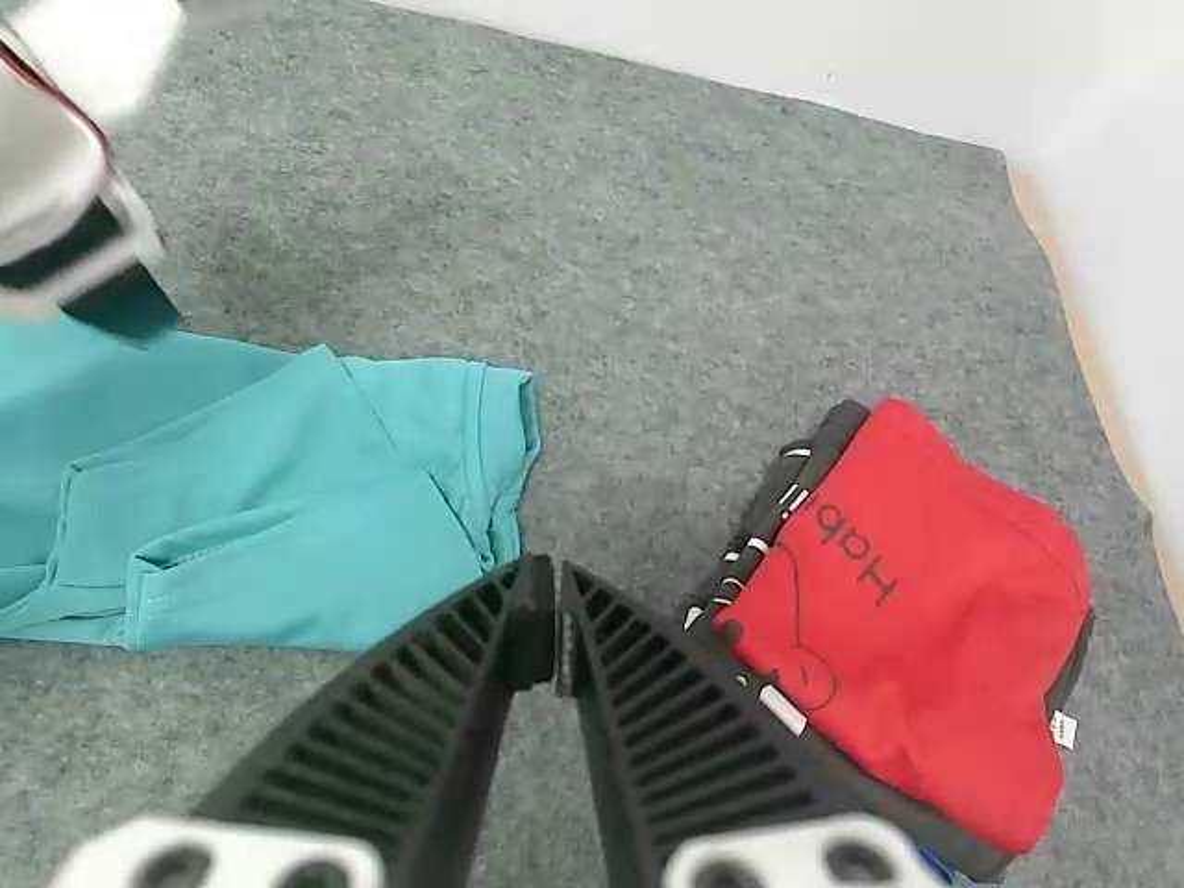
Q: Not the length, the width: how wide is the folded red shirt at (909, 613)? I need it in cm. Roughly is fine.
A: ~13 cm
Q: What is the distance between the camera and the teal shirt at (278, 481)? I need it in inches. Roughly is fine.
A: ~13 in
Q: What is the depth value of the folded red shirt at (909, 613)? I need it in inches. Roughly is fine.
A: ~14 in
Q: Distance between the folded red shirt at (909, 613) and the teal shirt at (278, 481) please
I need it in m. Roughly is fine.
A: ~0.27 m
